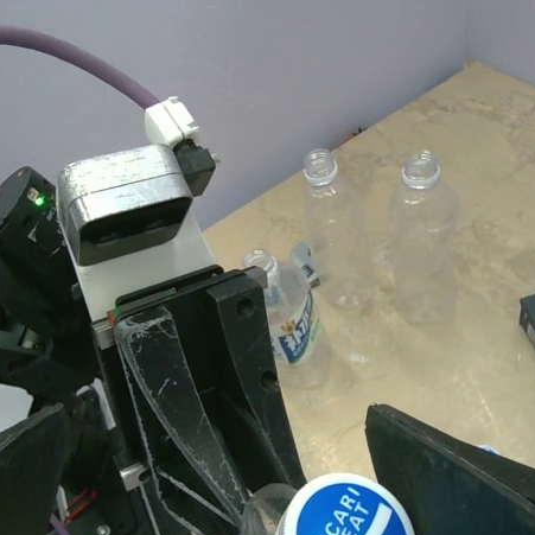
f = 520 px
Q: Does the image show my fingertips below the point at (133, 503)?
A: no
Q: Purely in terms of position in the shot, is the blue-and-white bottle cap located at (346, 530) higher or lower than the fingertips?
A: lower
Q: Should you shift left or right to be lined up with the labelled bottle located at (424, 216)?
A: right
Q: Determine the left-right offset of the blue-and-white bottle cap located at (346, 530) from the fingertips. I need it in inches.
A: 1 right
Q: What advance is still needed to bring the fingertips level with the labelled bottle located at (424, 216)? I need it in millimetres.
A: 302
